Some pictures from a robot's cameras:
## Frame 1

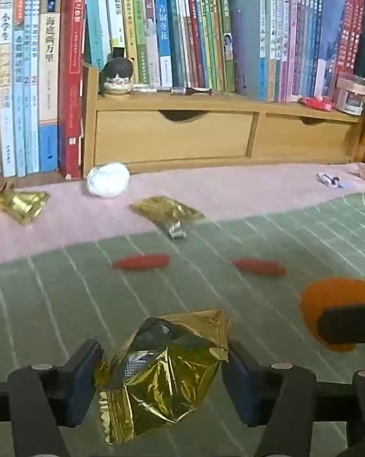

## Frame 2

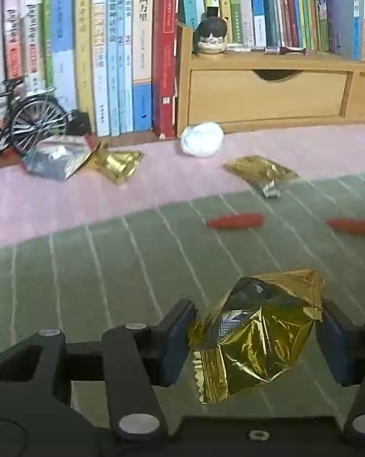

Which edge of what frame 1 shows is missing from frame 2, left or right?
Right
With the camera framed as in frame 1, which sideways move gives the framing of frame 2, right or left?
Left
